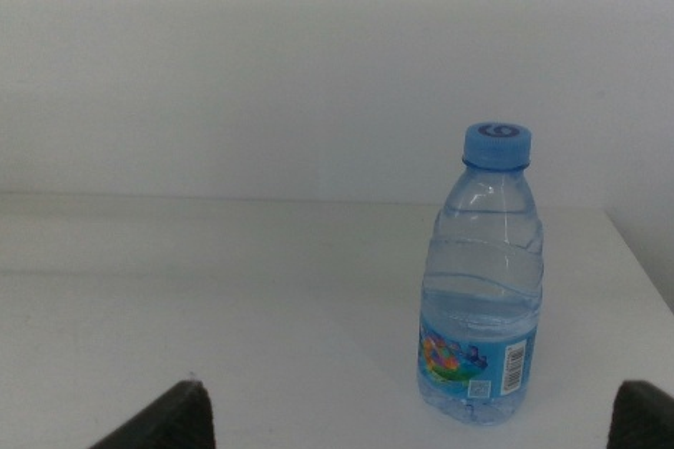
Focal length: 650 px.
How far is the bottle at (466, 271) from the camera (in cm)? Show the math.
True size ~ 6.1 cm
Edge pixels: (425, 268), (542, 278)
Size in pixels = sqrt((542 - 425)**2 + (278 - 268)**2) = 117 px
Depth = focal length * true size / size in pixels = 650 * 6.1 / 117 = 33.9 cm
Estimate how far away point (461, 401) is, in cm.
36.2
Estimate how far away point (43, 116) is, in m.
0.61
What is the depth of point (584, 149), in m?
0.62
